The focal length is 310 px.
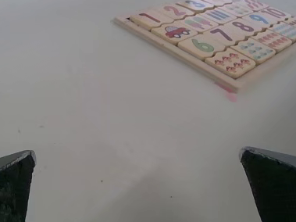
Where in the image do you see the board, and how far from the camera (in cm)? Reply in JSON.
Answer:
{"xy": [219, 27], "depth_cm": 30.2}

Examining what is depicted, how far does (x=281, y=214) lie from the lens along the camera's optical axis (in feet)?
0.28

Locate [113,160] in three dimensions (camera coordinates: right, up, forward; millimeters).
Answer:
(-17, -24, 151)

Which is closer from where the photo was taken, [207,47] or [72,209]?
[72,209]

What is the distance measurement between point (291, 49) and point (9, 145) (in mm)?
264

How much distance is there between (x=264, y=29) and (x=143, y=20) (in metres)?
0.12

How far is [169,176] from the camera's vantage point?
151 mm

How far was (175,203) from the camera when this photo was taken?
5.44 inches

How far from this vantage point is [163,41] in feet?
0.86

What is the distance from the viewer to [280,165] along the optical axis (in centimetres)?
8.5

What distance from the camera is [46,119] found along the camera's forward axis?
162 mm

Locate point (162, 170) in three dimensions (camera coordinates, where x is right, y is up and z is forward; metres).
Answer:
(0.007, -0.029, 0.152)

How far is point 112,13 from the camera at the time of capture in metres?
0.29

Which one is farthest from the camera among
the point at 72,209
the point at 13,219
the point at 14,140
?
the point at 14,140

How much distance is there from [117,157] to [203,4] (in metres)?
0.25

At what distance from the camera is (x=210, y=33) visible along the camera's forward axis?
28.6 centimetres

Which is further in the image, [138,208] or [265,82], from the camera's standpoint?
[265,82]

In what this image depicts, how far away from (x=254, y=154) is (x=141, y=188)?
59mm
